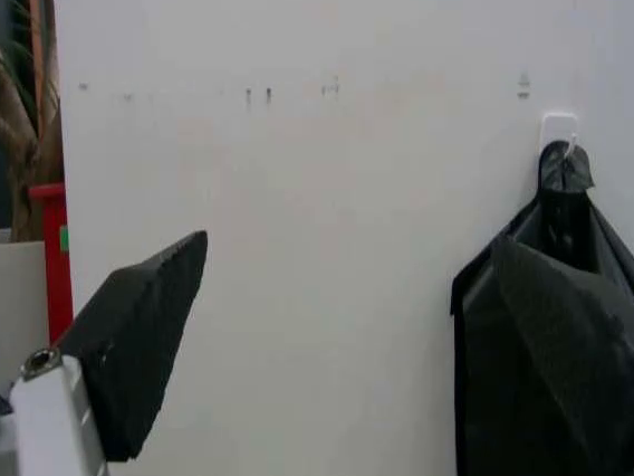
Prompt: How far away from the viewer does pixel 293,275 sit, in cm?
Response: 56.6

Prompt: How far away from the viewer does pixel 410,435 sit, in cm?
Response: 56.9

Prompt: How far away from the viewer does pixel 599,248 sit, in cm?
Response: 48.5

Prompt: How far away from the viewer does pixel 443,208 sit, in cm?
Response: 54.5

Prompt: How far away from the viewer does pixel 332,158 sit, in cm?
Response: 55.2

